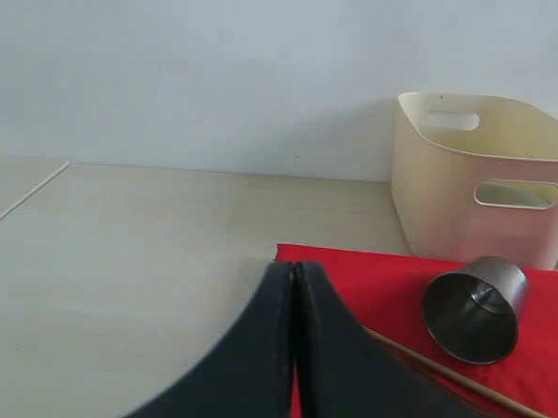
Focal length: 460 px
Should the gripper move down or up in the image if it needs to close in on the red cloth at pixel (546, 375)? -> Down.
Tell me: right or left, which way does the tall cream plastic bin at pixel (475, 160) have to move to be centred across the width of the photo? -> Left.
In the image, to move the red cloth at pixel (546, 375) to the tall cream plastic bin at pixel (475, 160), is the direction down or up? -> Up.
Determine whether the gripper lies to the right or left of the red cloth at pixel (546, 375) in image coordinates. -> Left.
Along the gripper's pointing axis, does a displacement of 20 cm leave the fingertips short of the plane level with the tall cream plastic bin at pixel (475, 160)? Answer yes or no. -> Yes.
